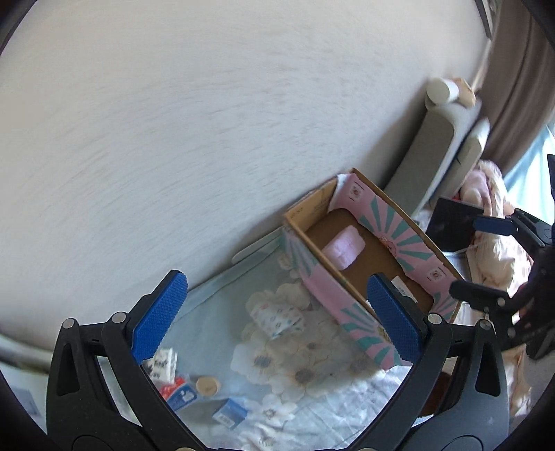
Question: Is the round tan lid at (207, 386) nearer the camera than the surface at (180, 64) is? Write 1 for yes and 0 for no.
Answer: 0

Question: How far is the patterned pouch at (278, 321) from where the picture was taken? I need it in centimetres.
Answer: 35.0

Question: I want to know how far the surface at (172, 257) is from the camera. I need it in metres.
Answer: 0.248

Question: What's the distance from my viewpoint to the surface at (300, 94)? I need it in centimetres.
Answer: 18.4

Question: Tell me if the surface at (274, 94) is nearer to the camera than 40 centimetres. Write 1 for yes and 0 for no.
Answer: 1

